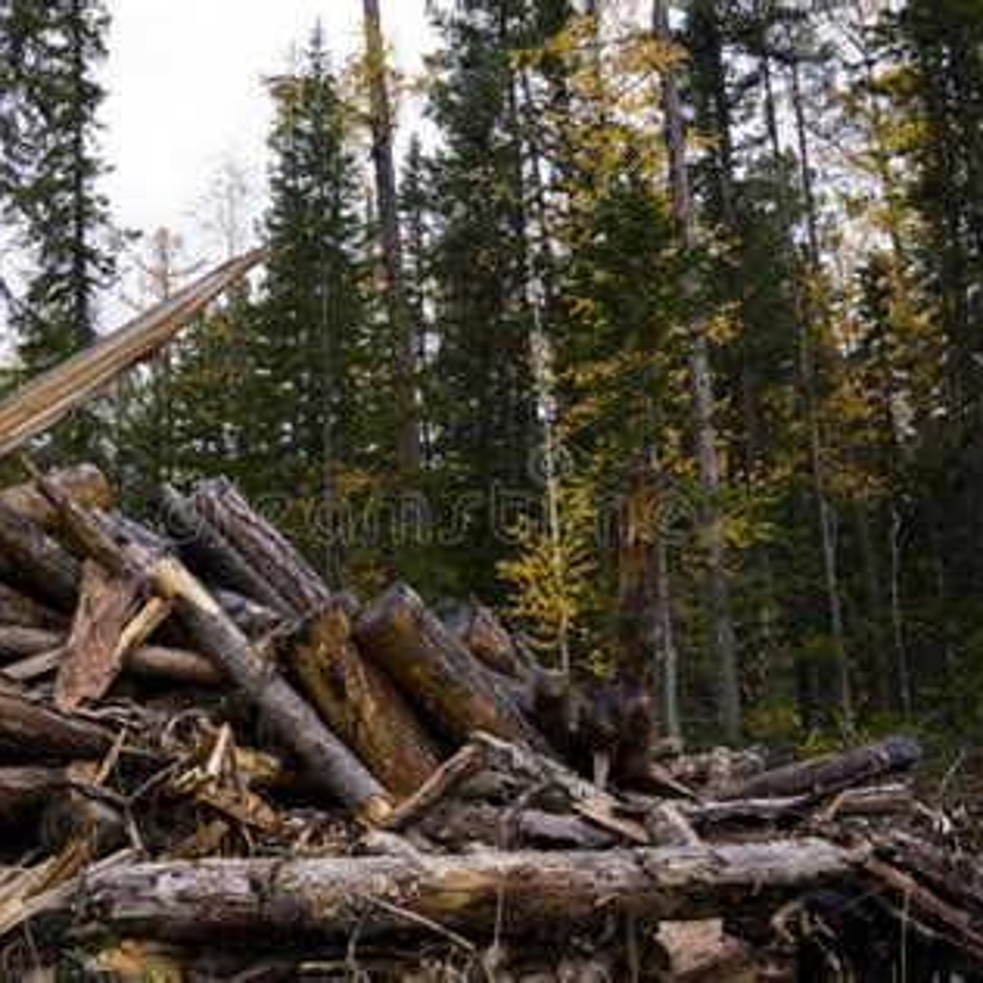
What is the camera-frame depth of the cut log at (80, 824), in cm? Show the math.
Edges: (38, 820), (124, 820)
Real size parallel to the image plane: about 34.4 cm
Size in the image = 124 - 38 = 86 px
Focal length: about 1200 px
Depth = focal length * real size / size in the image = 1200 * 34.4 / 86 = 480.0 cm
